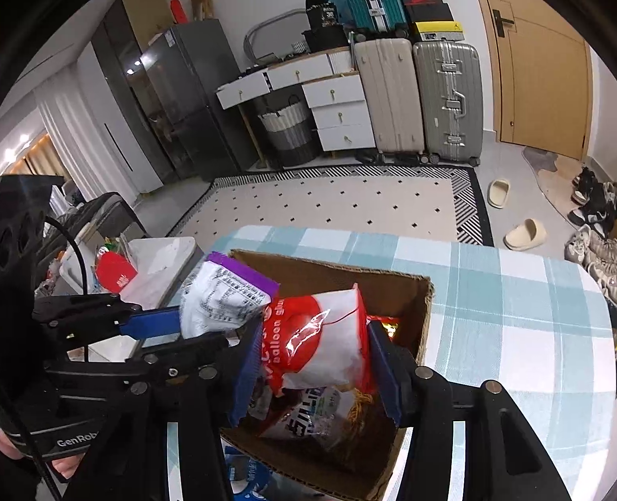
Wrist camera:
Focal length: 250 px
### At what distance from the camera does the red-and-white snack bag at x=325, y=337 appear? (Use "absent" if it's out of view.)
~9.8 centimetres

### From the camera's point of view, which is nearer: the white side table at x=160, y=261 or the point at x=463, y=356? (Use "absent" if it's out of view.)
the point at x=463, y=356

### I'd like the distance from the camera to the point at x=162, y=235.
~173.9 centimetres

